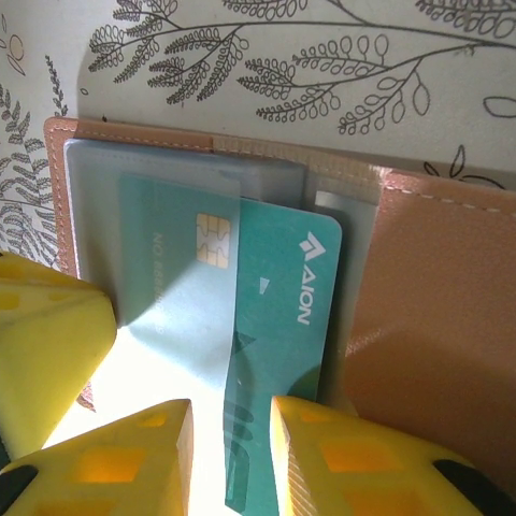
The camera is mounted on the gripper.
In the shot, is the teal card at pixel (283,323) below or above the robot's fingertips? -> Above.
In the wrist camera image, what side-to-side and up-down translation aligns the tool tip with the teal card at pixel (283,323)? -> Right: 1.0 centimeters; up: 2.3 centimeters.
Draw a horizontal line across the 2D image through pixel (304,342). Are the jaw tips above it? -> No.
